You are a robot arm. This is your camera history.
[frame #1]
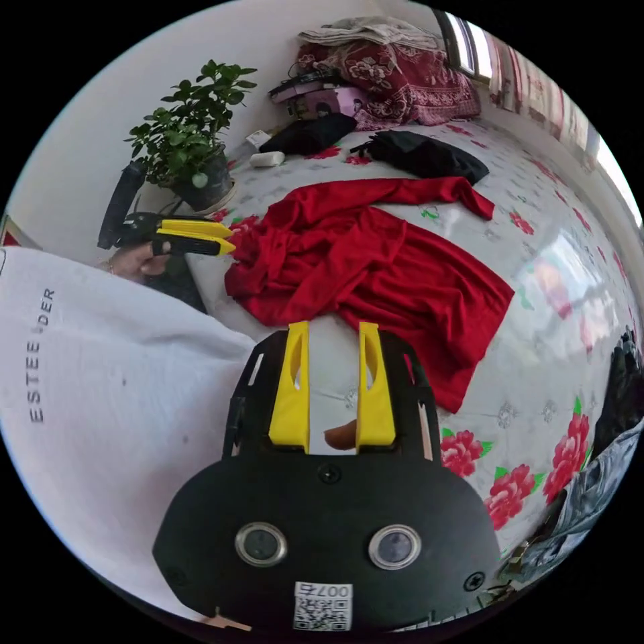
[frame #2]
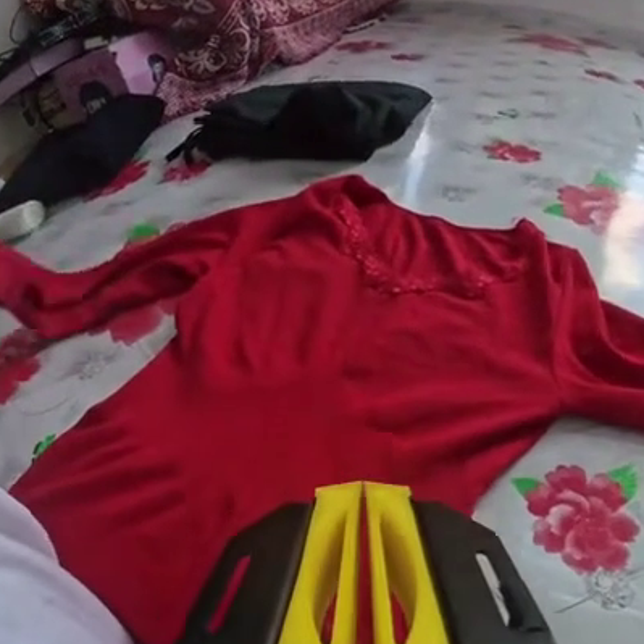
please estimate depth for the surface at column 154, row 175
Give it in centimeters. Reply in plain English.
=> The surface at column 154, row 175 has a depth from the camera of 74.7 centimetres.
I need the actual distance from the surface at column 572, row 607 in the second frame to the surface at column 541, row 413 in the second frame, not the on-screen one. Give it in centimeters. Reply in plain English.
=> The actual distance between the surface at column 572, row 607 in the second frame and the surface at column 541, row 413 in the second frame is close to 13.8 centimetres.
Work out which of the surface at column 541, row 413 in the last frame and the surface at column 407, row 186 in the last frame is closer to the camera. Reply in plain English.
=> Depth-wise, of the surface at column 541, row 413 in the last frame and the surface at column 407, row 186 in the last frame, the nearer is the surface at column 541, row 413 in the last frame.
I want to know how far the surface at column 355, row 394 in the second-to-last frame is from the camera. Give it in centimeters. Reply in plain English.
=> The depth of the surface at column 355, row 394 in the second-to-last frame is 23.8 centimetres.
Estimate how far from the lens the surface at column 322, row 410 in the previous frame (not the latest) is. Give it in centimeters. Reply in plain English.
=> The camera is separated from the surface at column 322, row 410 in the previous frame (not the latest) by 23.9 centimetres.
